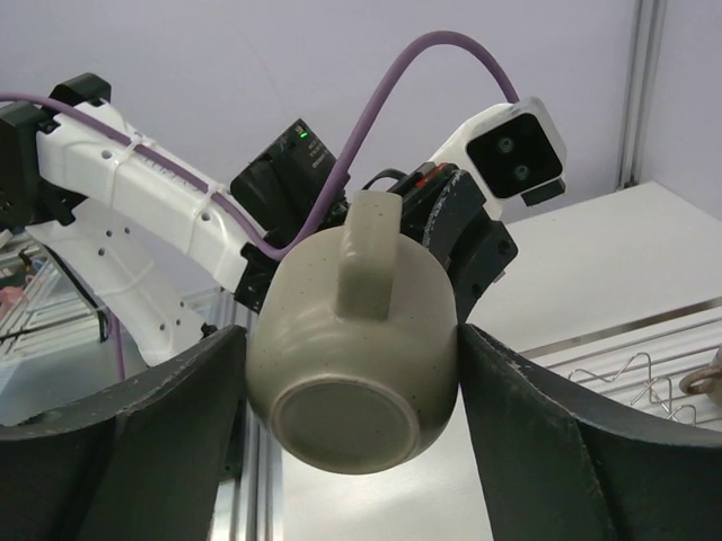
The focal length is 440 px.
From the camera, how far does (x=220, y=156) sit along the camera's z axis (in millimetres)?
713

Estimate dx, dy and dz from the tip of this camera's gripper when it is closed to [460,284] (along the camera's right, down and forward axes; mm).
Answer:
(51, -15, 62)

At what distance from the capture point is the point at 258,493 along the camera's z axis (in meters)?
0.501

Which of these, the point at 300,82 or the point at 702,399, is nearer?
the point at 702,399

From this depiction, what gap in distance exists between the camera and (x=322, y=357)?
108 mm

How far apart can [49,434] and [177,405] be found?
0.110ft

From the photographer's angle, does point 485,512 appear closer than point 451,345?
No

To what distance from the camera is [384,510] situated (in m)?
0.456

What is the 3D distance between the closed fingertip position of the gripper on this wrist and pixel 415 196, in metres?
0.099

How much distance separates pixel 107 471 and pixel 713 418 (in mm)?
542

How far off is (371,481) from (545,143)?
15.69 inches

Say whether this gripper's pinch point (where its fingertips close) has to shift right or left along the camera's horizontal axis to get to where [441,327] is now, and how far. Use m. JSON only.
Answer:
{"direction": "right", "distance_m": 0.026}

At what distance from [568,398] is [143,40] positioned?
2.340ft

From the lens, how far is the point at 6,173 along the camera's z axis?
0.336 m

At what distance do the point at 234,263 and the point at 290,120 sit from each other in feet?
1.394

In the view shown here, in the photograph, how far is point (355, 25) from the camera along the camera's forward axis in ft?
2.067

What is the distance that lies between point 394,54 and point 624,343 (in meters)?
0.511

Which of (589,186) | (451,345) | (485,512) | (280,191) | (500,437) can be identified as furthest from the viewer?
(589,186)

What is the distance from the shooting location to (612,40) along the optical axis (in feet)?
2.250

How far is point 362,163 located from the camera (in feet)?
2.474

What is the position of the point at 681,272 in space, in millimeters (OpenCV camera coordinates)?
(444, -3, 605)

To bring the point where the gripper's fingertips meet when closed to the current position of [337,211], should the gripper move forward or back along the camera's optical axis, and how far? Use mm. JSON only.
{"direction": "forward", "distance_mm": 143}

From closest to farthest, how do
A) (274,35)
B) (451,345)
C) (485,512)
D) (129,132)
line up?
(451,345)
(129,132)
(485,512)
(274,35)

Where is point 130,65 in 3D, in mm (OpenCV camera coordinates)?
(-329, -297, 623)

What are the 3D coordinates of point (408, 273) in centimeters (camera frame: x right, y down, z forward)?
(1.4, 0.0, 12.8)

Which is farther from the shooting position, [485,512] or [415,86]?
[415,86]

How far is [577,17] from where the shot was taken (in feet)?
2.169
